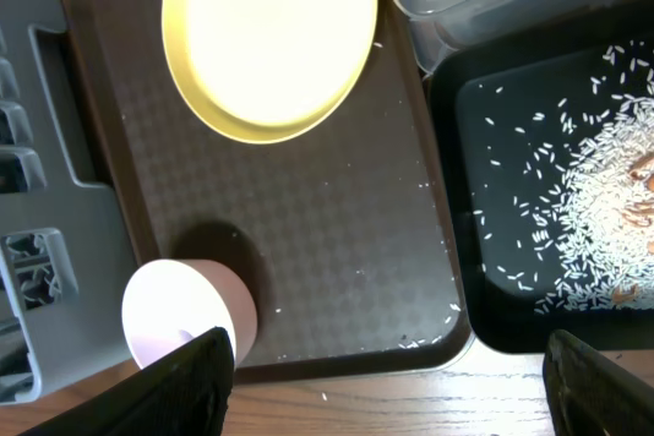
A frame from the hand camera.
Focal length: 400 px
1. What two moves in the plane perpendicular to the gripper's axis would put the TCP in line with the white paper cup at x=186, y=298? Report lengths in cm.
The gripper should go 18 cm left and 14 cm down.
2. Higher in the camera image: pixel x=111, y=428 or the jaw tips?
The jaw tips are higher in the camera image.
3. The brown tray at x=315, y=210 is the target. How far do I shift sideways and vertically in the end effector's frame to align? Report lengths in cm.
To line the gripper up with the brown tray at x=315, y=210 in its own frame, it should move 6 cm left and 6 cm down.
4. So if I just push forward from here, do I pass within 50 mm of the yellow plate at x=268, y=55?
no
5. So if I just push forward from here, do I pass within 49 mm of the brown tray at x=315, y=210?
no
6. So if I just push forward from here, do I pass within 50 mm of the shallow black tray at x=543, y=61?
no
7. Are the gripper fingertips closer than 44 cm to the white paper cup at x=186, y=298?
yes
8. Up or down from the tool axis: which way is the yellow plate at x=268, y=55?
For pointing at the yellow plate at x=268, y=55, the required vertical shift in the gripper's frame is up.
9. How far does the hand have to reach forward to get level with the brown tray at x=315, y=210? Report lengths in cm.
Something like 22 cm.
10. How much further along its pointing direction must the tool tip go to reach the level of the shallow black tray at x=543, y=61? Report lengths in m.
Around 0.20 m to go.
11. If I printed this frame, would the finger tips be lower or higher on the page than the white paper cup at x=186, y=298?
The finger tips are lower in the frame.
